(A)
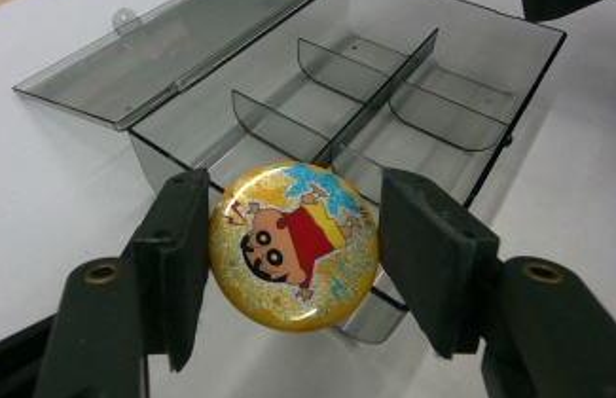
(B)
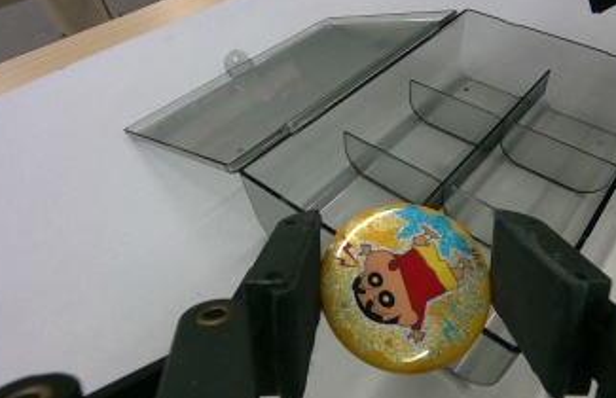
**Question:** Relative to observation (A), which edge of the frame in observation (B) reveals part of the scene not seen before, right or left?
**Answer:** Left.

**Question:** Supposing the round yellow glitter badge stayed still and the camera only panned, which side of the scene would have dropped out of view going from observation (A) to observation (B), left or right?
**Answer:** Right.

